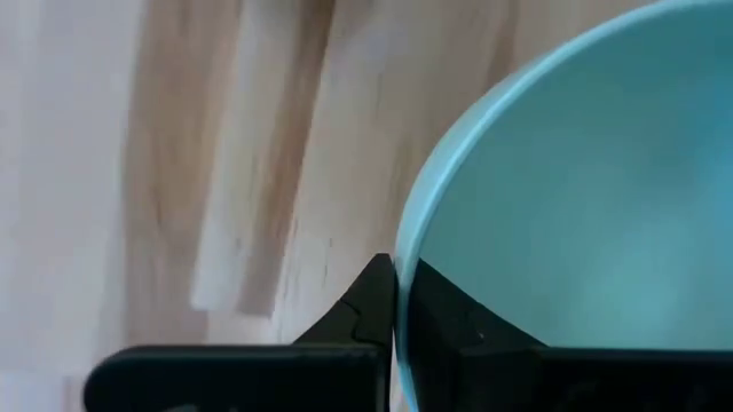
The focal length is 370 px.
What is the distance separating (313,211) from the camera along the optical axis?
0.676ft

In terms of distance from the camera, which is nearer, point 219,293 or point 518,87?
point 518,87

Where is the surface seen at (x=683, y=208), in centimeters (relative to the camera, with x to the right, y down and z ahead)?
(10.7, 0.0, 12.5)

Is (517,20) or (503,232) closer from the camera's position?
(503,232)

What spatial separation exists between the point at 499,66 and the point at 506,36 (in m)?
0.017

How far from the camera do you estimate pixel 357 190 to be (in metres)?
0.209

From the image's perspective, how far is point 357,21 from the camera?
0.194 metres

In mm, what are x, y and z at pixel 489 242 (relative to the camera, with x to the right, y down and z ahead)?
(36, 10, 112)

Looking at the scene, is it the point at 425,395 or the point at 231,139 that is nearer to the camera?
the point at 425,395

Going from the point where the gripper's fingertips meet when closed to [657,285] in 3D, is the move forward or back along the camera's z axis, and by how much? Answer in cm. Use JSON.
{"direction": "forward", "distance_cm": 1.9}

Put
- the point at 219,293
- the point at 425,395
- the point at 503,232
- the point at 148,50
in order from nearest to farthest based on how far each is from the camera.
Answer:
1. the point at 425,395
2. the point at 503,232
3. the point at 148,50
4. the point at 219,293

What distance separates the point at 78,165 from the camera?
0.595ft

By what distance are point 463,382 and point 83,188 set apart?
20.5 cm

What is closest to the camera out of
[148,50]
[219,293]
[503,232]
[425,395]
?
[425,395]

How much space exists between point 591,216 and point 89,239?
0.226m

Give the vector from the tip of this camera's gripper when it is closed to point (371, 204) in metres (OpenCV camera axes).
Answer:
(-0.009, -0.022, 0.102)

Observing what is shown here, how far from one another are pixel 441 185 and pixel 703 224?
11.0 cm

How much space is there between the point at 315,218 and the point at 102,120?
0.378 feet

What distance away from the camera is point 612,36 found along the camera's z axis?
0.287ft

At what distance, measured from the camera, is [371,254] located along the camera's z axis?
0.708 ft

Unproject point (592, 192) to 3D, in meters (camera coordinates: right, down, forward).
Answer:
(0.071, -0.005, 0.118)

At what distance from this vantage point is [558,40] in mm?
217

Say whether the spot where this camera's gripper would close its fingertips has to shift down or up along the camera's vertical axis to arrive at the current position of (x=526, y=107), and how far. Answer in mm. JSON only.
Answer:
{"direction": "up", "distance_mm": 46}

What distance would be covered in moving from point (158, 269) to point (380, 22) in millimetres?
177

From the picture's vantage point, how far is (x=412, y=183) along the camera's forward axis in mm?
213

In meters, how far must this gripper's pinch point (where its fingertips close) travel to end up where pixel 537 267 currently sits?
0.046

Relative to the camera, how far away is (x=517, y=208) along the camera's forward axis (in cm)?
11.2
